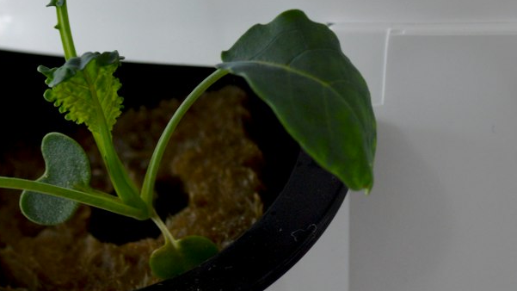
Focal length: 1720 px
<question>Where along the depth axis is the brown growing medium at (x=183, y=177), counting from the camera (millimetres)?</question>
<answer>259</answer>
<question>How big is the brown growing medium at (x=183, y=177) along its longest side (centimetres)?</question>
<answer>4.2</answer>
